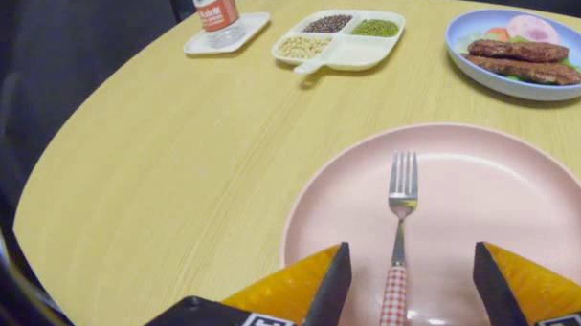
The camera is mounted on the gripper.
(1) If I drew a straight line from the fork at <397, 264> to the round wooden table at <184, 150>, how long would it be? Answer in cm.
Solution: approximately 24.5 cm
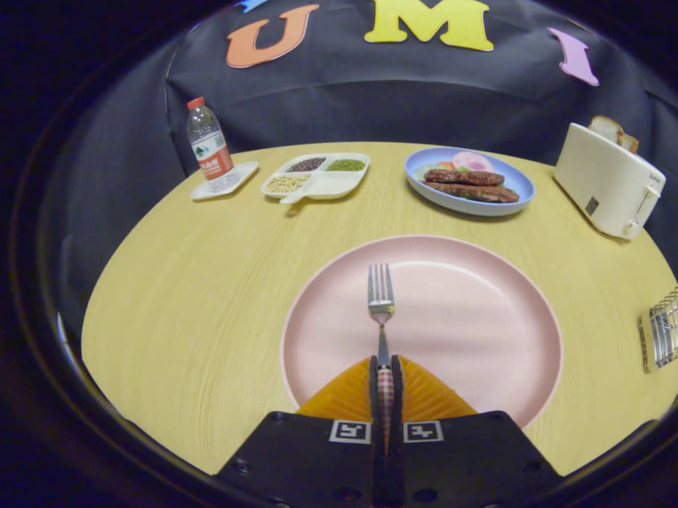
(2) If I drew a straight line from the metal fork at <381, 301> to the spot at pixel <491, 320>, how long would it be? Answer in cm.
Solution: approximately 9.1 cm
